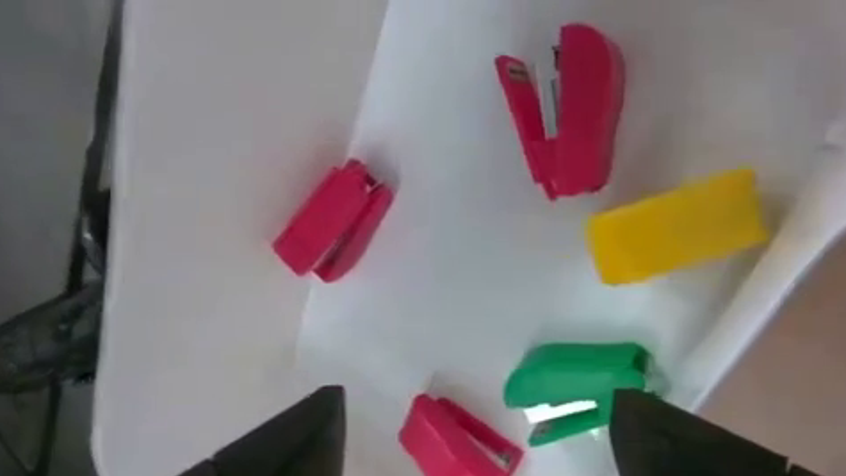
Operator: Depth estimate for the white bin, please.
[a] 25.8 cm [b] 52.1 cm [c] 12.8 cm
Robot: c
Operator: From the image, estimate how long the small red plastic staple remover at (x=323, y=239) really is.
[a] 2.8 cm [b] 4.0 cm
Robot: b
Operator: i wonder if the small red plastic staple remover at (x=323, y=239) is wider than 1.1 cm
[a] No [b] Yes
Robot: b
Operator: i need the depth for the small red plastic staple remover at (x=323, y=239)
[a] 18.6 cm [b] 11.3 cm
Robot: a
